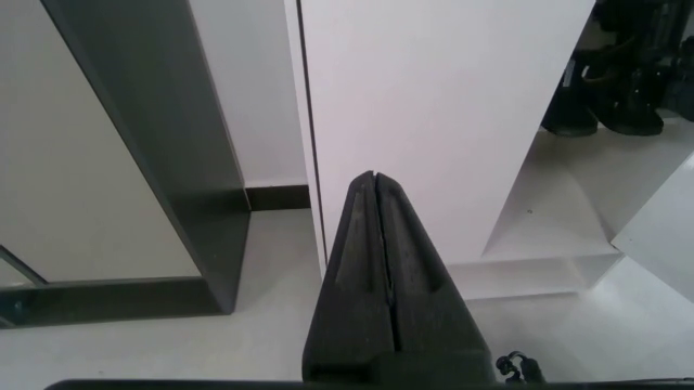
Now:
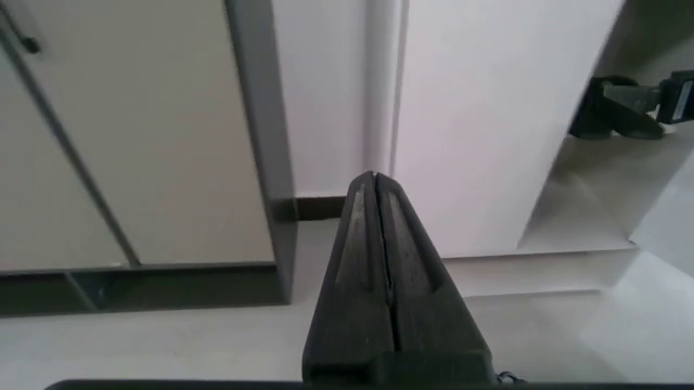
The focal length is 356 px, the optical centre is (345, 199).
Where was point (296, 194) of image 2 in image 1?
[245, 184]
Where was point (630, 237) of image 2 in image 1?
[613, 241]
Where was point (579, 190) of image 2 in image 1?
[562, 179]
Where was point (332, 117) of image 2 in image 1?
[273, 98]
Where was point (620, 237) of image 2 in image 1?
[602, 240]
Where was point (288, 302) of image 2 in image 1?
[231, 311]
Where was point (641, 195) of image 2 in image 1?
[630, 194]
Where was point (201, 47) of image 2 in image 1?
[19, 34]
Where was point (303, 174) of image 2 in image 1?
[249, 163]
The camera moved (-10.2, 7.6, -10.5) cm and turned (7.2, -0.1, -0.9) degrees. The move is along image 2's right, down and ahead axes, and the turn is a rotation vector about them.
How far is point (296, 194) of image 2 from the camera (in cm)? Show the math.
Match in image 1: (245, 184)
Lens distortion: small
Without the rotation = (245, 184) rotated by (-7.2, 0.1, 0.9) degrees = (245, 227)
Parallax in x = 245 - 296 = -51 px
Pixels from centre = 245 - 345 = -100 px
Depth = (focal length * move right - pixels from centre * move ahead) / parallax = (356 * (-10.2) - (-100) * (-10.5)) / (-51) = (-3631.2 - 1050) / (-51) = -4681.2 / (-51) = 91.8 cm
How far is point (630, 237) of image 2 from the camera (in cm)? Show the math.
Match in image 1: (613, 241)
Lens distortion: small
Without the rotation = (613, 241) rotated by (-7.2, 0.1, 0.9) degrees = (619, 292)
Parallax in y = 292 - 237 = 55 px
Pixels from centre = 292 - 199 = 93 px
Depth = (focal length * move down - pixels from centre * move ahead) / parallax = (356 * 7.6 - 93 * (-10.5)) / 55 = (2705.6 - (-976.5)) / 55 = 3682.1 / 55 = 66.9 cm
